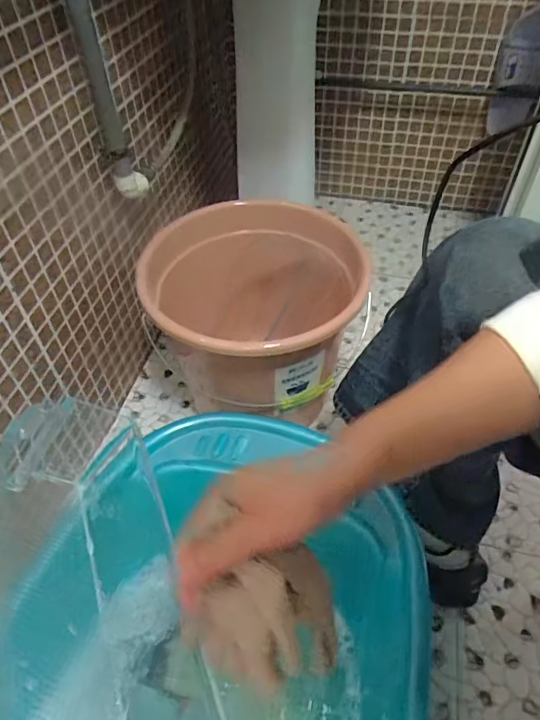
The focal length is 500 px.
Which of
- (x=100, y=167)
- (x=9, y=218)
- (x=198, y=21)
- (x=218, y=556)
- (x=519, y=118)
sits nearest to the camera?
(x=218, y=556)

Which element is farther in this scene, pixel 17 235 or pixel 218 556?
pixel 17 235

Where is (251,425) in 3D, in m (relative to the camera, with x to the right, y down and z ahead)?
(-0.025, 0.088, 0.662)

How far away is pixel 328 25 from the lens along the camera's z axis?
4.050 feet

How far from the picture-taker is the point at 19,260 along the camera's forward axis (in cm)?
60.4

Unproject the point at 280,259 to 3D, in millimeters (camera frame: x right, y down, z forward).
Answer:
(18, -178, 885)

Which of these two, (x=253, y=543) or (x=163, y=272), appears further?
(x=163, y=272)

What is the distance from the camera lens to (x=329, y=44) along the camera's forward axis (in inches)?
48.53

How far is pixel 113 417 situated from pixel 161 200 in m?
0.44

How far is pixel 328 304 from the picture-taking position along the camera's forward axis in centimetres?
81.7

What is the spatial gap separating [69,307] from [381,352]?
450 millimetres

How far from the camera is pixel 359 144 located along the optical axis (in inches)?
52.06

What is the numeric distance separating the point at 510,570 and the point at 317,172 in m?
1.09

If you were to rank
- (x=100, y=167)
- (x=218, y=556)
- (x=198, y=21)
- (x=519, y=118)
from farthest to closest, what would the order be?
1. (x=519, y=118)
2. (x=198, y=21)
3. (x=100, y=167)
4. (x=218, y=556)

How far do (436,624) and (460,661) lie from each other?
0.165 ft

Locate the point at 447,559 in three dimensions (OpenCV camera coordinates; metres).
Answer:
(0.228, 0.255, 0.636)

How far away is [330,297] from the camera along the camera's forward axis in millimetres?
814

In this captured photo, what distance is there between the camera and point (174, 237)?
0.88 meters

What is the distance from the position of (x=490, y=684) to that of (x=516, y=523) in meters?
0.23

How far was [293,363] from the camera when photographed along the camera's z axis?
2.253 feet

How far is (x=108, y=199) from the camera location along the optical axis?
2.499 feet

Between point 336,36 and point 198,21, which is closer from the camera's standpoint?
point 198,21

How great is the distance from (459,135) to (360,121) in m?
0.25
